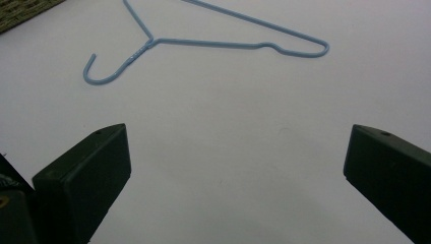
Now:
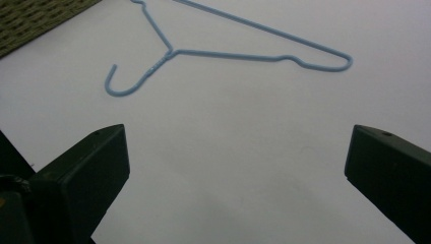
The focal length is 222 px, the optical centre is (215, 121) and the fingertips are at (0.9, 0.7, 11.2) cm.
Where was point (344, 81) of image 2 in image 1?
[322, 67]
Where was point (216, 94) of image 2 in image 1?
[196, 80]
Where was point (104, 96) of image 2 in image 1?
[82, 84]
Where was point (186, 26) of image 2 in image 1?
[167, 16]
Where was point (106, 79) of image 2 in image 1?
[84, 68]
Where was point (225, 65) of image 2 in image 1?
[205, 53]
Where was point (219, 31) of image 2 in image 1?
[200, 20]
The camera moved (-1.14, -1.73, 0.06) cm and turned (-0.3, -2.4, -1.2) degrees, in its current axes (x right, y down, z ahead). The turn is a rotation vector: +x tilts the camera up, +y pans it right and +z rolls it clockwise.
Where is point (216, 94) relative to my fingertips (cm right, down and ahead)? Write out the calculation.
Match in image 1: (196, 80)
Lens distortion: small
With the camera's turn undone = (196, 80) rotated by (0.3, 2.4, 1.2) degrees = (206, 79)
Shift in y = 79 - 94 = -15 px
Pixels from centre = 79 - 121 = -42 px
Depth = (focal length * move down - pixels from centre * move ahead) / shift = (222 * (-1.73) - (-42) * 0.06) / (-15) = (-384.06 - (-2.52)) / (-15) = -381.54 / (-15) = 25.4 cm
Right of the camera = (x - centre x) * depth / focal length = (216 - 215) * 25.4 / 222 = 0.1 cm
Down from the camera = (y - centre y) * depth / focal length = (94 - 121) * 25.4 / 222 = -3.1 cm
From the fingertips = (right, down, depth) - fingertips = (0.1, -3.1, 25.4) - (0.9, 0.7, 11.2) = (-0.8, -3.8, 14.2) cm
Between the fingers? no
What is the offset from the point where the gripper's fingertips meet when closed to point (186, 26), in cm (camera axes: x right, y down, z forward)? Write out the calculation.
Match in image 1: (167, 16)
Lens distortion: small, but the shift is too small to rely on once the turn is undone
Depth ≈ 32.9 cm
Right of the camera = (x - centre x) * depth / focal length = (186 - 215) * 32.9 / 222 = -4.3 cm
Down from the camera = (y - centre y) * depth / focal length = (26 - 121) * 32.9 / 222 = -14.1 cm
From the fingertips = (right, down, depth) - fingertips = (-4.3, -14.1, 32.9) - (0.9, 0.7, 11.2) = (-5.2, -14.8, 21.7) cm
Between the fingers? no
